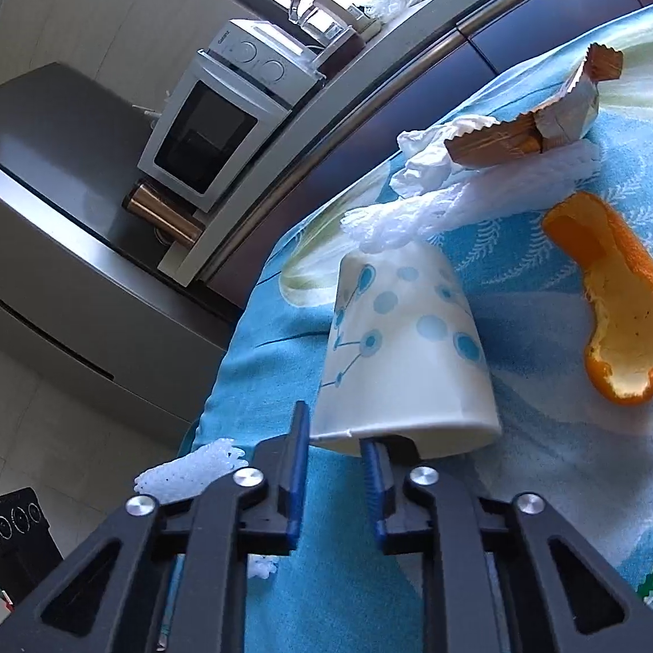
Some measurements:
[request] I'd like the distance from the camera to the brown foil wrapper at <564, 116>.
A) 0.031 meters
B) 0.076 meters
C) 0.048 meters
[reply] B)
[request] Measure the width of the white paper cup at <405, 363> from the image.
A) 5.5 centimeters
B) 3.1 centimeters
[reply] A)
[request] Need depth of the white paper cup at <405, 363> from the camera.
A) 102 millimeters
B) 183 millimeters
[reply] A)
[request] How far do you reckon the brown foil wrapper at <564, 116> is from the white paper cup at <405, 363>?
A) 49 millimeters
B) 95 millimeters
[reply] B)
